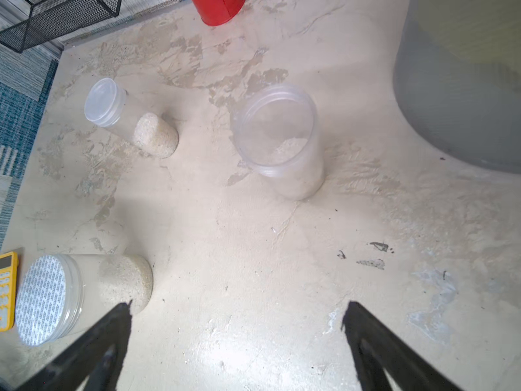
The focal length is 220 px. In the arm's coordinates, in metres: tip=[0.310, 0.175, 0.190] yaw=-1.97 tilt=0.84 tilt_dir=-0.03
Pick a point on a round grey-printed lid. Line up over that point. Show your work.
Round grey-printed lid: pixel (40, 302)
Where the gripper would land: (296, 287)
Error right in the picture ≈ -0.246 m
Error up in the picture ≈ -0.014 m
Picture right, in the arm's axes = (cos(yaw), sin(yaw)) = (cos(-1.97), sin(-1.97)) = (-0.389, -0.921)
Picture up, in the arm's axes = (-sin(yaw), cos(yaw)) = (0.921, -0.389)
Move = error right × picture right + error up × picture up = -0.246 × (-0.389, -0.921) + (-0.014) × (0.921, -0.389) = (0.083, 0.232) m
Goal = tip + move = (0.310, 0.175) + (0.083, 0.232) = (0.393, 0.407) m
Length of the move = √(0.083² + 0.232²) = 0.246 m
Lined up to begin with (within 0.02 m)? 0.246 ≥ 0.02, so no
